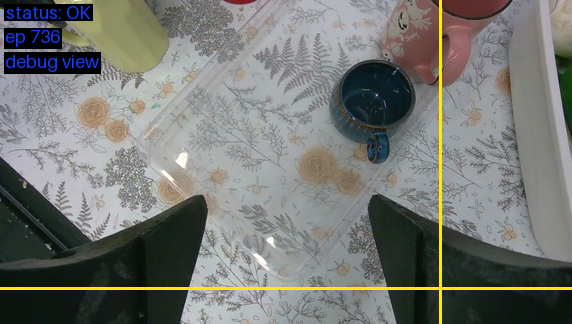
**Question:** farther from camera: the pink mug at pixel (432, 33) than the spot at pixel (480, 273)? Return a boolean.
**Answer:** true

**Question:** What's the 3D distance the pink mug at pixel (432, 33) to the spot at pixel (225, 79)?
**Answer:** approx. 23.6 cm

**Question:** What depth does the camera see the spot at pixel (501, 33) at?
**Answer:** approx. 36.9 cm

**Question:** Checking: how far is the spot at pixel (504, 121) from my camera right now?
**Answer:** approx. 35.1 cm

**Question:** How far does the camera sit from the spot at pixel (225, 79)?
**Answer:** approx. 36.9 cm

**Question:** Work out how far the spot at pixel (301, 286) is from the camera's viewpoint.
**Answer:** approx. 32.6 cm

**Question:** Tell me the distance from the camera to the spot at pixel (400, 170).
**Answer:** approx. 34.4 cm

